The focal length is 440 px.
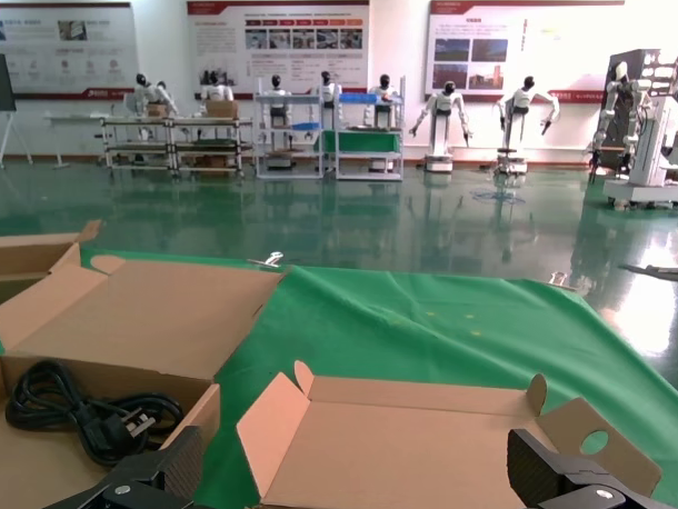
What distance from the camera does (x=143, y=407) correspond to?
394mm

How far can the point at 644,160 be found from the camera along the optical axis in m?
3.79

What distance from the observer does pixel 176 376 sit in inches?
16.21

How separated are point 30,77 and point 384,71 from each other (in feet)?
16.05

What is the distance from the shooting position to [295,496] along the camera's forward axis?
32.7 centimetres

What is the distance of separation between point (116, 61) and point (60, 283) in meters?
6.58

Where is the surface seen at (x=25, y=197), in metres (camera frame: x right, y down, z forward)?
(-3.141, -0.573, 4.333)

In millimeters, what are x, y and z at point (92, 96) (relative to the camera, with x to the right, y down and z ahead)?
(-3428, -2208, 6053)

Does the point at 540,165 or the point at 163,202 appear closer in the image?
the point at 163,202

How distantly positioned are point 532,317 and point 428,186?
4.25m

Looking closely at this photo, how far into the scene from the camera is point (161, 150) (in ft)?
18.41

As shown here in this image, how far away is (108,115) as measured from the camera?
6052 mm

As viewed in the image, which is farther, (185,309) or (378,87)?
(378,87)

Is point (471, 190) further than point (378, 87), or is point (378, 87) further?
point (378, 87)

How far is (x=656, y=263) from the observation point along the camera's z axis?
108.15 inches

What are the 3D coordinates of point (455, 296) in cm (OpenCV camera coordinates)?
(19.2, 6.9, 72.0)

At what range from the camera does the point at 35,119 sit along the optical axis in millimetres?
6183

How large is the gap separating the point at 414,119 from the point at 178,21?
3.39 metres

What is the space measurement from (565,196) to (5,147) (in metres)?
7.31

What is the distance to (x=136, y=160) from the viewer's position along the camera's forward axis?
5927 millimetres

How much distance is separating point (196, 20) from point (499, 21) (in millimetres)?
3872

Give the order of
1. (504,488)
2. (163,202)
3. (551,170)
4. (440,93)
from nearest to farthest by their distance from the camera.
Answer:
(504,488)
(163,202)
(440,93)
(551,170)

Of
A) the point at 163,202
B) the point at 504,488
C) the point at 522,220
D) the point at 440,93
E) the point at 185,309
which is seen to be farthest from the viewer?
the point at 440,93
